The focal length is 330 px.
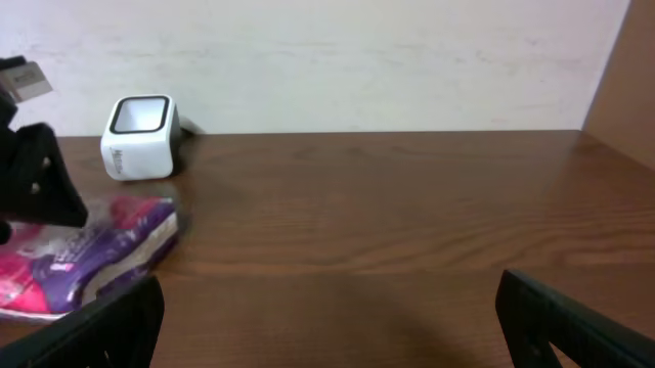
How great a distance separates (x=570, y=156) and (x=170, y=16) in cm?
66.2

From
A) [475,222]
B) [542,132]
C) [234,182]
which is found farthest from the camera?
[542,132]

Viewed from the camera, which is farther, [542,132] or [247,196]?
[542,132]

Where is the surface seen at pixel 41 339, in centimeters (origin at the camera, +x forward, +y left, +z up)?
(6.4, 5.5, -3.0)

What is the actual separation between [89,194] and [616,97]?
82.0 cm

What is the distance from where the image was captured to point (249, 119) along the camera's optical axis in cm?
58.5

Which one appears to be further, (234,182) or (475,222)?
(234,182)

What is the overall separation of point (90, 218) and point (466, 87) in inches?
22.45

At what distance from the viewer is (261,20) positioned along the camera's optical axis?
508 millimetres

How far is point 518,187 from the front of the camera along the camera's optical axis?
447 mm

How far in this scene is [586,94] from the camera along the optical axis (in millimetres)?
592

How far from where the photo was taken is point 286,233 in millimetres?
365

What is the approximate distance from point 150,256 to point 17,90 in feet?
0.53

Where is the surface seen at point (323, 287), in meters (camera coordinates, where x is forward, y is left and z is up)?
(0.301, 0.000, -0.095)

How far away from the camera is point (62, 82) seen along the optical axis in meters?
0.54

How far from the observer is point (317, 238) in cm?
35.7

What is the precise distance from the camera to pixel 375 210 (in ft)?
1.32
